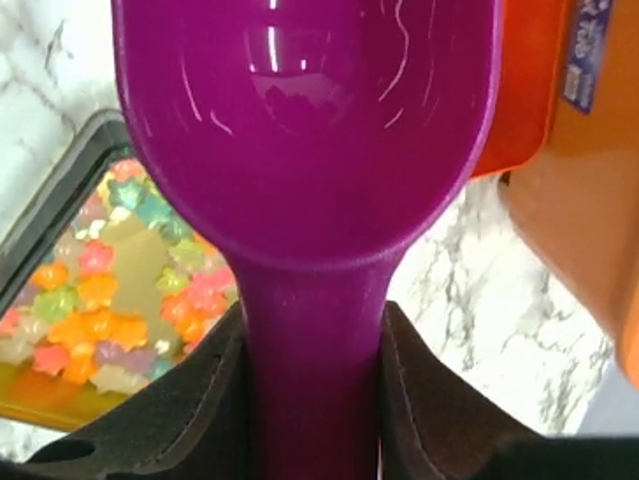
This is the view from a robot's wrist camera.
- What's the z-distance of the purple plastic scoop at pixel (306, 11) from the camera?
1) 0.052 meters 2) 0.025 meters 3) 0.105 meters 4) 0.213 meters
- 3
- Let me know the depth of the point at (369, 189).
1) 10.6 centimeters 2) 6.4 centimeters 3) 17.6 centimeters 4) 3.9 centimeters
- 1
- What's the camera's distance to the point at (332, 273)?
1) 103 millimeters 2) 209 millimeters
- 1
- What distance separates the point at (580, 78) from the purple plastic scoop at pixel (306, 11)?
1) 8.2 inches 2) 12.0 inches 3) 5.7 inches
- 2
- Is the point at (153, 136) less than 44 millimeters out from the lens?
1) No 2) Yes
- 1
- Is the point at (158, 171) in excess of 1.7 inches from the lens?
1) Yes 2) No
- 1
